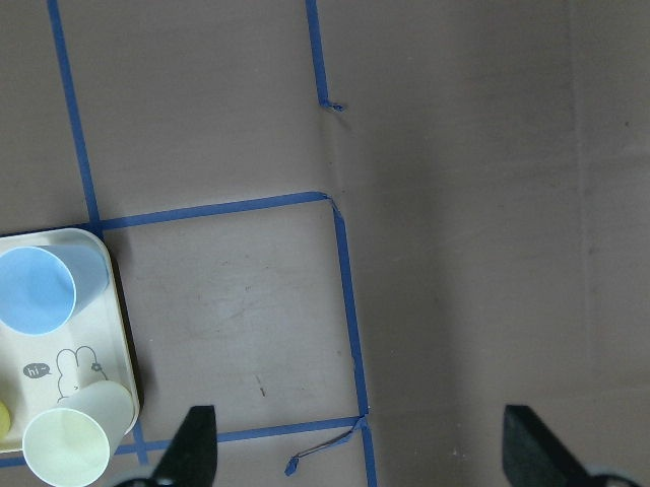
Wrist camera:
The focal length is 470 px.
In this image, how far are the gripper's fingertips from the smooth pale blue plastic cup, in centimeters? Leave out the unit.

41.3

